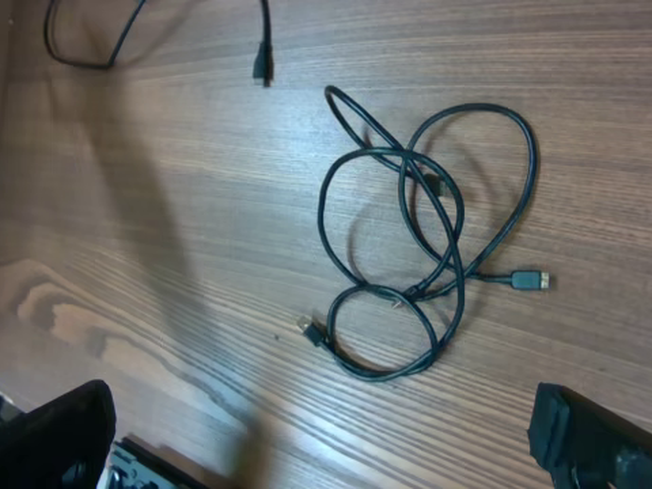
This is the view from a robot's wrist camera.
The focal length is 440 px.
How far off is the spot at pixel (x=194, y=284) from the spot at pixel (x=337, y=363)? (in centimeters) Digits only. 20.2
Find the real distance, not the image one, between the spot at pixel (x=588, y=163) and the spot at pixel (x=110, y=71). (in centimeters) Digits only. 58.3
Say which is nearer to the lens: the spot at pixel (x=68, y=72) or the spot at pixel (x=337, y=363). spot at pixel (x=337, y=363)
